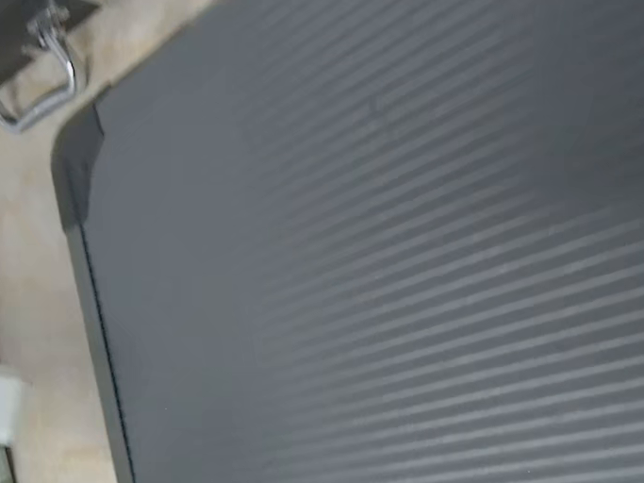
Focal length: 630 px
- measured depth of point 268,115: 23 centimetres
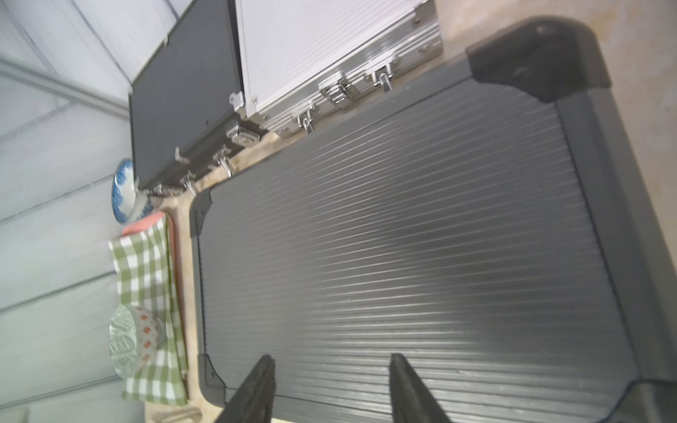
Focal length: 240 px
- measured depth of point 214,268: 23 centimetres
